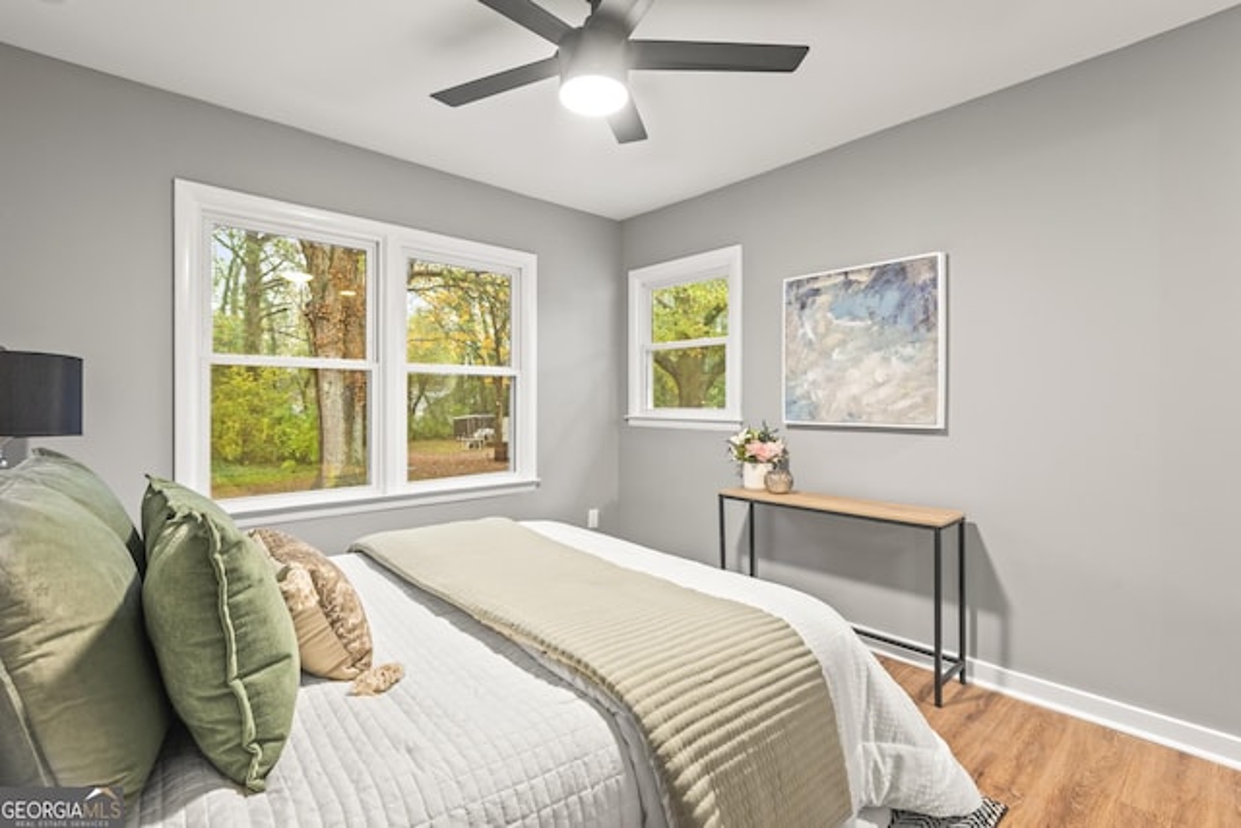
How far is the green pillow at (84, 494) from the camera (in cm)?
139.0
